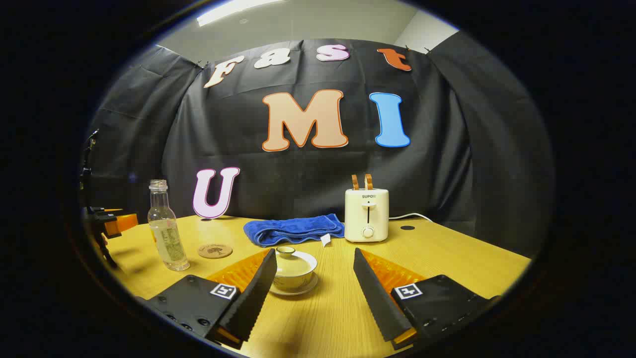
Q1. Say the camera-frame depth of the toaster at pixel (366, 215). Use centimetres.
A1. around 46.9 centimetres

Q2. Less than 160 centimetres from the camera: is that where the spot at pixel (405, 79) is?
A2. yes

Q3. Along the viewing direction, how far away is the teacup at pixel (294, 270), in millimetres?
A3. around 208 millimetres

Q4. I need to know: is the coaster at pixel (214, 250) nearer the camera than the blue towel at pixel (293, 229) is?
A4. yes

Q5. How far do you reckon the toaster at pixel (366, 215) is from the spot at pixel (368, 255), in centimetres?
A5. around 35.7 centimetres

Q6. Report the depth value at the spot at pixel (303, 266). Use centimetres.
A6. around 22.0 centimetres

